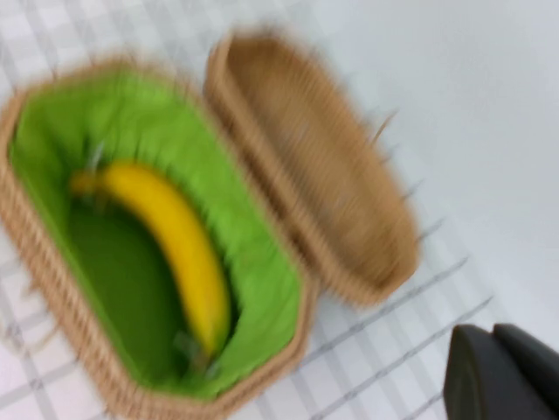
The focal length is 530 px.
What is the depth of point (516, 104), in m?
0.554
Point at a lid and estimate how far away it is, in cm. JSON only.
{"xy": [323, 184], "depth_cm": 55.5}
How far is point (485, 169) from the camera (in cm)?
58.9
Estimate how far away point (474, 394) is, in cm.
9.6
